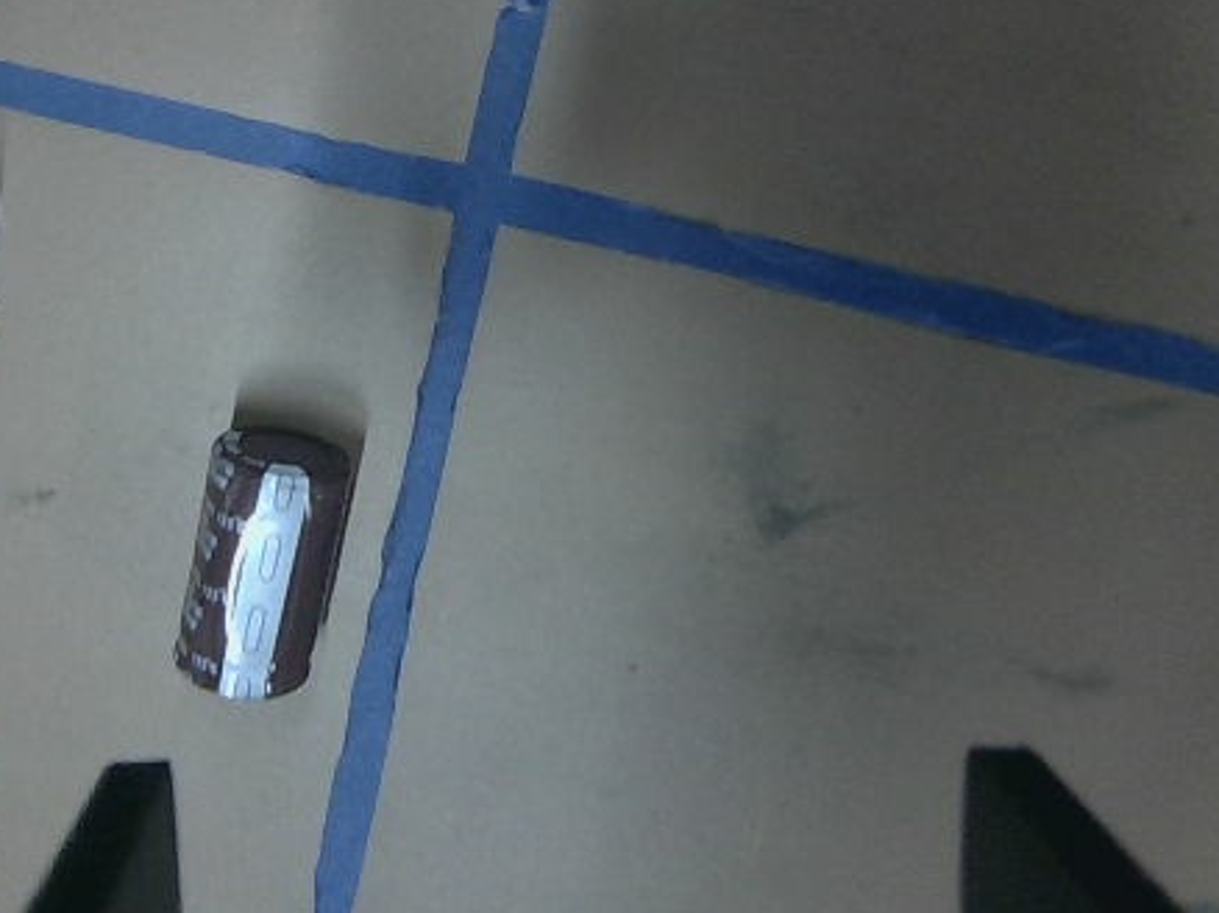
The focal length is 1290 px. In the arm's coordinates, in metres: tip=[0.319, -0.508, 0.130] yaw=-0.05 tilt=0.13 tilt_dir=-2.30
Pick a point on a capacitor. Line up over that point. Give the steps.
Capacitor: pixel (279, 485)
Spot straight below the gripper: (563, 459)
Offset right in the image ≈ -0.057 m
Offset up in the image ≈ 0.003 m
Image right, in the arm's axes = (cos(yaw), sin(yaw)) = (cos(-0.05), sin(-0.05)) = (0.999, -0.050)
Image up, in the arm's axes = (-sin(yaw), cos(yaw)) = (0.050, 0.999)
Move = offset right · image right + offset up · image up = -0.057 · (0.999, -0.050) + 0.003 · (0.050, 0.999) = (-0.057, 0.006) m
Goal = tip + move = (0.319, -0.508) + (-0.057, 0.006) = (0.262, -0.502) m
Distance to move = √((-0.057)² + 0.006²) = 0.057 m
Lined up before moving (within 0.02 m)? 0.057 ≥ 0.02, so no
